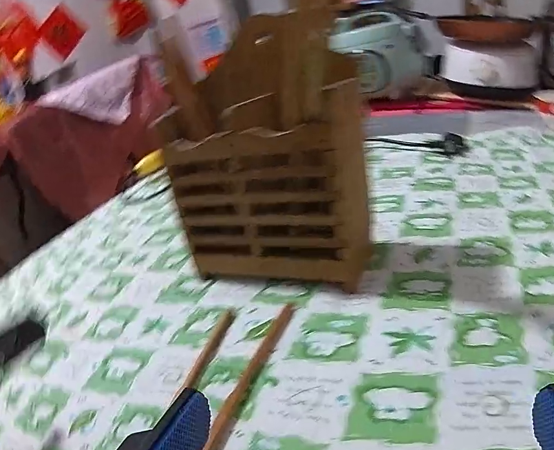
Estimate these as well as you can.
Query: So how far away from us is the point at (549, 101) in this picture? Tell me briefly.
Result: That's 515 millimetres.
Query: How far is the slatted wooden utensil holder at (275, 201) from where the picture was taken? Tell me briefly.
Result: Somewhere near 267 millimetres.
Query: Could you work out the distance between the point at (245, 417) and the point at (86, 359)? Tell me briefly.
Result: They're about 155 millimetres apart.
Query: how far away is the point at (373, 162) from the camera in this shot
Tell me briefly.
Result: I'd say 509 millimetres.
Query: Based on this photo, what's the distance between the point at (373, 162) and the slatted wooden utensil holder at (275, 201)? Tell me briefly.
Result: Around 282 millimetres.
Query: Please estimate how far the point at (324, 205) lies from the point at (531, 386). Tell me briefly.
Result: Roughly 164 millimetres in a straight line.
Query: Where along the depth axis is the point at (86, 359), counting from the camera? Tell me briefly.
Result: I'd say 272 millimetres.
Query: distance from camera to the point at (245, 417)? Tell me briefly.
Result: 193 millimetres, roughly.
